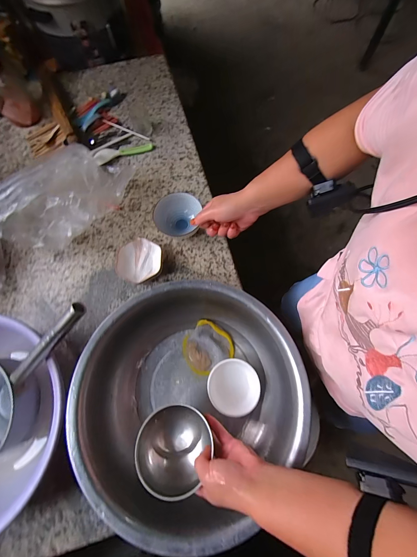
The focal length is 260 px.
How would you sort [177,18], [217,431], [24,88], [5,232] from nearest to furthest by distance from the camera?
[217,431], [5,232], [24,88], [177,18]

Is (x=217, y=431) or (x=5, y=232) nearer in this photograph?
(x=217, y=431)

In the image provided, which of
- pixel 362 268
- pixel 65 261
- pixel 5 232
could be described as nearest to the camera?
pixel 362 268

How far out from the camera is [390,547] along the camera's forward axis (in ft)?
0.80

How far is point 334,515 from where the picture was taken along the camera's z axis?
0.938 feet

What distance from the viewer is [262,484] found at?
0.34 meters

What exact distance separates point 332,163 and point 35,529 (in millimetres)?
782

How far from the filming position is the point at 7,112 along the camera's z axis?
1013mm

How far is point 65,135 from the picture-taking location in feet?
2.28

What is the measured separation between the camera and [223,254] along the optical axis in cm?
61.5

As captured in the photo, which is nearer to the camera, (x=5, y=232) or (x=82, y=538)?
(x=82, y=538)

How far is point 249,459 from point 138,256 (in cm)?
43.6

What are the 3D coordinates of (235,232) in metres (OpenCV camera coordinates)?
(0.054, -0.090, 0.490)

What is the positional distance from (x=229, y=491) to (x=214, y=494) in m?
0.03

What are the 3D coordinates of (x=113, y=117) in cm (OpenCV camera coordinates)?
(-27.6, -47.4, 74.6)

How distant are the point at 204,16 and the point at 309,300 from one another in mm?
2630

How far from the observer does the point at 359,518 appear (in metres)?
0.27

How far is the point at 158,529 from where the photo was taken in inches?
15.76

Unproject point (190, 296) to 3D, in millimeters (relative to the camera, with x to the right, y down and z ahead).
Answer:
(-32, 32, 510)

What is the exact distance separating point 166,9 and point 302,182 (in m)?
2.33

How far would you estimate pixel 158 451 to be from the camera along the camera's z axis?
43.7cm

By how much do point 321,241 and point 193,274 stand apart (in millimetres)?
1000

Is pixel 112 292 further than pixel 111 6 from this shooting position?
No
